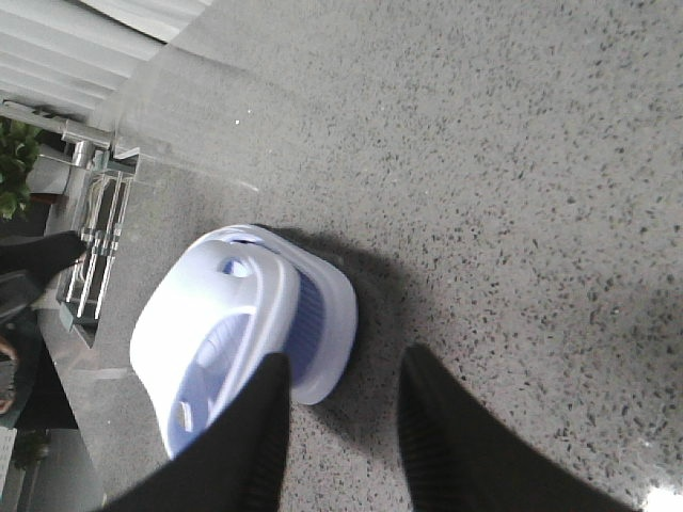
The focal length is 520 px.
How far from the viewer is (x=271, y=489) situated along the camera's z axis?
0.101 metres

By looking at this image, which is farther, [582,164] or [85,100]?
[85,100]

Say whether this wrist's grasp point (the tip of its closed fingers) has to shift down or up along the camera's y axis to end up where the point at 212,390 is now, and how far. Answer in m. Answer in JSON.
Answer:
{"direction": "down", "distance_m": 0.034}

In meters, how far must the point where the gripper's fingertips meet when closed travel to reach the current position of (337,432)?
0.193

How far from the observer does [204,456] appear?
0.245ft

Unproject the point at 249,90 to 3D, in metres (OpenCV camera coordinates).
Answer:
(-0.097, -0.156, 0.528)

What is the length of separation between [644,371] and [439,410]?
0.388ft

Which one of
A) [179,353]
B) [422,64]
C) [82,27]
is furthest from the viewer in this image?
[82,27]

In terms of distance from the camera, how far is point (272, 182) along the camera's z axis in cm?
43.6

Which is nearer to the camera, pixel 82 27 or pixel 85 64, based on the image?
pixel 82 27

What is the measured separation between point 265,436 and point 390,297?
194 millimetres

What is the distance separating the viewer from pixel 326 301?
0.287 meters

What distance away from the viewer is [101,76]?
3.822 ft

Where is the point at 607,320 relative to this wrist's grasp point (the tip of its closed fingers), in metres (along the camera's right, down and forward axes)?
(0.092, -0.005, 0.069)

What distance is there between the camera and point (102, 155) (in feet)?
3.630

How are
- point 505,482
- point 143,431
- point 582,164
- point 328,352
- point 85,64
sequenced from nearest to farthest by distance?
point 505,482, point 582,164, point 328,352, point 143,431, point 85,64

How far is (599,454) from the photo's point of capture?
0.179 metres

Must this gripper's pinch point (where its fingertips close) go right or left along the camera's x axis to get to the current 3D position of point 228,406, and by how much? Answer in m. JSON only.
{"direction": "left", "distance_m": 0.020}

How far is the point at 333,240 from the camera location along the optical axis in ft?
1.124

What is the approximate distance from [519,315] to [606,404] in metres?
0.047

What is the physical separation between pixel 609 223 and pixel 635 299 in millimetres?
30

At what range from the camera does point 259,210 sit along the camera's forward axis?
0.446 metres

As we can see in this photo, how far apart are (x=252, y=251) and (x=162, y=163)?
53.8 centimetres

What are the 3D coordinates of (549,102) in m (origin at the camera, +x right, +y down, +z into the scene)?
(0.088, -0.061, 0.227)

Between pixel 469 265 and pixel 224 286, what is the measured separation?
118mm

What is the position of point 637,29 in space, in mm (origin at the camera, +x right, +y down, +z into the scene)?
(112, -83, 202)

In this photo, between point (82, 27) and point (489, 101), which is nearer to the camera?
point (489, 101)
